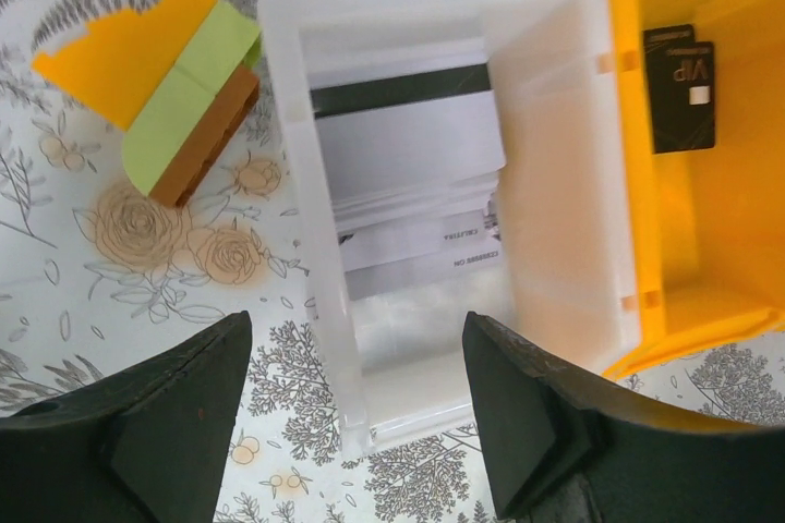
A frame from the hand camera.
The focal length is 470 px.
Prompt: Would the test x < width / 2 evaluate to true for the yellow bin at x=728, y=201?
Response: no

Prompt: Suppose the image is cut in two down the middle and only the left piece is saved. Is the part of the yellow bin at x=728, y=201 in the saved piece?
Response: no

